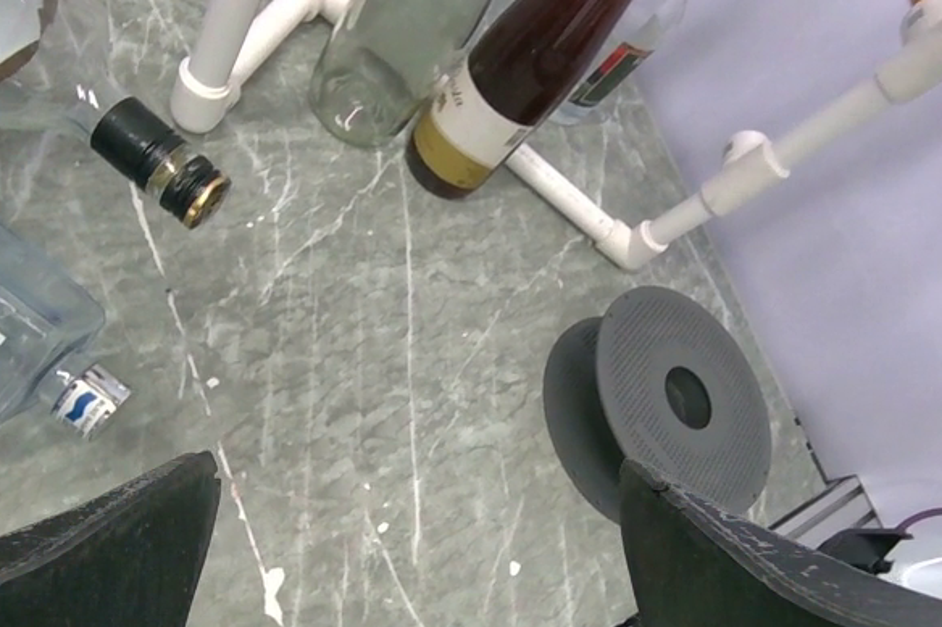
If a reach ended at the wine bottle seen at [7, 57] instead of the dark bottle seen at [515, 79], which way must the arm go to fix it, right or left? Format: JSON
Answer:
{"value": "right"}
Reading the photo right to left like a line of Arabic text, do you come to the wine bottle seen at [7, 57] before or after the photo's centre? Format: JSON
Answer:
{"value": "after"}
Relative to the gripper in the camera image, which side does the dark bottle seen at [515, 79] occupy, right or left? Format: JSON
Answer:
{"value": "right"}
